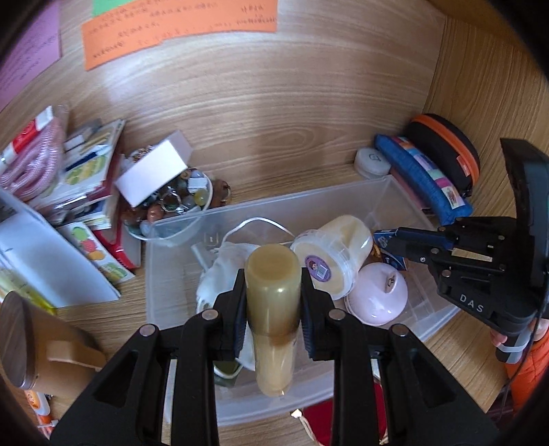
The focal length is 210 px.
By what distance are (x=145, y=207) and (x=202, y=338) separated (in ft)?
0.591

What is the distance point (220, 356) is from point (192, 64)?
244 mm

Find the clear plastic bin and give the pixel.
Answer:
(268, 209)

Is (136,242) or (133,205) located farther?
(136,242)

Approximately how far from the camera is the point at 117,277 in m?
0.186

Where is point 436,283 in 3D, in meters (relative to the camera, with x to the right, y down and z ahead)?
(0.115, 0.043, 0.112)

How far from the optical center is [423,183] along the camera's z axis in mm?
252

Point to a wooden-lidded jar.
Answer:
[20, 343]

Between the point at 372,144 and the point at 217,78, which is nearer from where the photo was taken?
the point at 217,78

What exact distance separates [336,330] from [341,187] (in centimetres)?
15.5

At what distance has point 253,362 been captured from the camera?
0.372 ft

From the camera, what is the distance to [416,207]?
0.604 ft

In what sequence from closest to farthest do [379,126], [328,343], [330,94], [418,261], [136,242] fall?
[328,343] < [418,261] < [136,242] < [330,94] < [379,126]

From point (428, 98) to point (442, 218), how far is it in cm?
25.4

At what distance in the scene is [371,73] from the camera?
0.229 m

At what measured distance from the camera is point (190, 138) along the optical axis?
0.745 ft

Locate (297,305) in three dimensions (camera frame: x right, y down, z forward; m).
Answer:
(0.011, 0.038, 0.091)

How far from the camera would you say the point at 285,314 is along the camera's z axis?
0.287 ft

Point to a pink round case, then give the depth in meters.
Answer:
(377,294), 0.161 meters

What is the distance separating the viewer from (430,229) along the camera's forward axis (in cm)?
16.8
